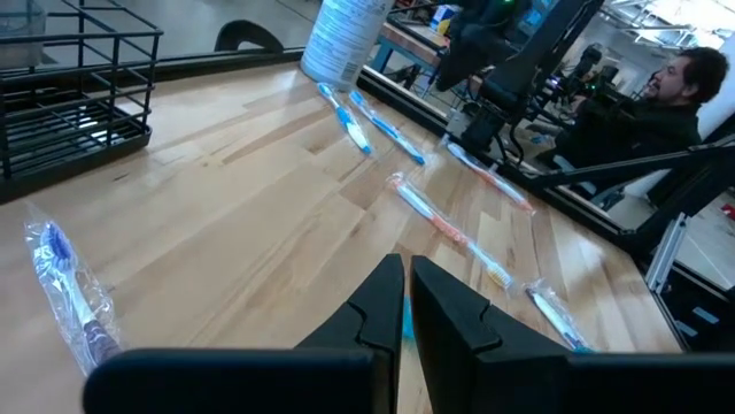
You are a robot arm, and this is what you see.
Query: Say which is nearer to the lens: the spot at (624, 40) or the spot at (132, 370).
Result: The spot at (132, 370) is in front.
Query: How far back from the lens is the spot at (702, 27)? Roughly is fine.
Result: About 142 inches.
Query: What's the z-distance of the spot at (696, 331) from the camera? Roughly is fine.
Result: 28 inches.
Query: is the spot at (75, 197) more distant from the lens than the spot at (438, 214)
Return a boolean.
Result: False
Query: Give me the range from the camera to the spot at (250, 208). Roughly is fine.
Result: About 13 inches.
